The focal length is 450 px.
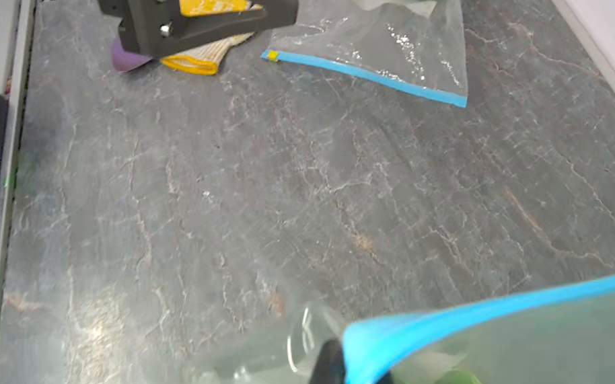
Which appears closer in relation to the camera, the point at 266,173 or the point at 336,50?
the point at 266,173

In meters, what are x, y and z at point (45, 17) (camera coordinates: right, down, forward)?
(-0.348, -0.221, 0.605)

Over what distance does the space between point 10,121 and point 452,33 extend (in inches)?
21.65

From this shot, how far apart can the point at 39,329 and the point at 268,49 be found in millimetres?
360

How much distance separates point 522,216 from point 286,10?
372 mm

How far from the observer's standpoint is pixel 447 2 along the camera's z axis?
572 millimetres

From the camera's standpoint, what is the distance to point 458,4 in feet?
1.875

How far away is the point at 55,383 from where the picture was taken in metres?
0.438

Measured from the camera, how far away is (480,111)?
1.728ft

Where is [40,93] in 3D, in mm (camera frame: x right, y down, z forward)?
(-318, -115, 558)

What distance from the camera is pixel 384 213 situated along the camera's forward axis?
1.586 feet

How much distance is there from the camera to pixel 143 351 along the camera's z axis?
0.445 m

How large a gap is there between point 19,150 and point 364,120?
39.3cm

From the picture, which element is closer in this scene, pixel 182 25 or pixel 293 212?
pixel 182 25

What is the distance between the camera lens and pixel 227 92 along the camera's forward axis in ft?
1.802

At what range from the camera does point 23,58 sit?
0.578 m

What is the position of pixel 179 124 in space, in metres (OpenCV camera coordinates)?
(-0.146, -0.078, 0.535)

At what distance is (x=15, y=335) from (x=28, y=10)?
39.5cm

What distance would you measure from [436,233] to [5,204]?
0.448 meters

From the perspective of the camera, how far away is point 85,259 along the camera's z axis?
47.8 cm

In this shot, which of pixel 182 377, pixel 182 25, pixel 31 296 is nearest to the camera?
pixel 182 25

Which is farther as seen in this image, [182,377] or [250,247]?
[250,247]

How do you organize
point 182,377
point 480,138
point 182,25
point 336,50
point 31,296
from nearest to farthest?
point 182,25, point 182,377, point 31,296, point 480,138, point 336,50
